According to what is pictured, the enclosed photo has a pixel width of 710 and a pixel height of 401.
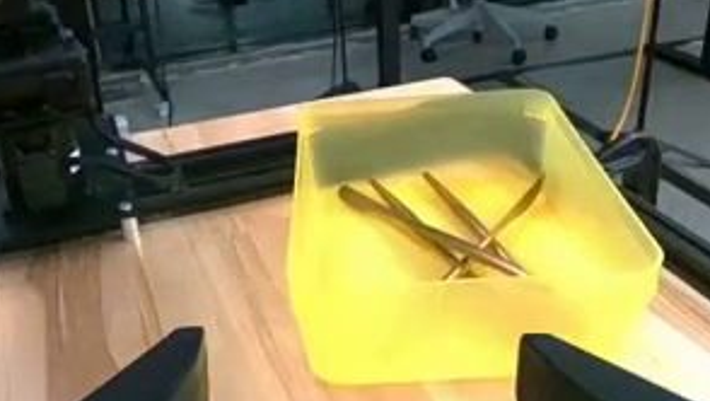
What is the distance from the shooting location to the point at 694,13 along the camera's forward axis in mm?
3717

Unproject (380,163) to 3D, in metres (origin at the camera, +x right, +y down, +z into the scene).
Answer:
(0.019, -0.029, 0.618)

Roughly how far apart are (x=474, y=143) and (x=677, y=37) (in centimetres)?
326.6

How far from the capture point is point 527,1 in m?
3.729

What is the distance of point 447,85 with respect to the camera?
80.6 cm

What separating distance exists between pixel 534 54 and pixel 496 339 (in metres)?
3.253

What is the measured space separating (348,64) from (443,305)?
311.1cm

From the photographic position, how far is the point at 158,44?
11.468 ft

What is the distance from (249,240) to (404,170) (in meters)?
0.142

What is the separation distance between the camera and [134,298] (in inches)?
19.38

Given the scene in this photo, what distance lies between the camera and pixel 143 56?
3419 millimetres

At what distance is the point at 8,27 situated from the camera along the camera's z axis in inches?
19.56

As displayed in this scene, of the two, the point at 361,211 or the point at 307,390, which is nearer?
the point at 307,390

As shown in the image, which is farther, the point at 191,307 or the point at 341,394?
the point at 191,307

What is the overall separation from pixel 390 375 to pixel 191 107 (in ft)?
9.347

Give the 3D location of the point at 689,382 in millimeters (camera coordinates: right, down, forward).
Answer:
(170, 93, 405)

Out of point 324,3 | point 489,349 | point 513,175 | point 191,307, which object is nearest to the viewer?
point 489,349

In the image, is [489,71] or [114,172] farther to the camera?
[489,71]

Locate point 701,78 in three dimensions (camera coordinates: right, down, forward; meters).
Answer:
(1.382, -0.486, 3.228)

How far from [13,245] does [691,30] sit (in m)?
3.583

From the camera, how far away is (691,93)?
3105 millimetres

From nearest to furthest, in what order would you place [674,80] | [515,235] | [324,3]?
1. [515,235]
2. [674,80]
3. [324,3]

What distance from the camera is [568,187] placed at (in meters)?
0.532
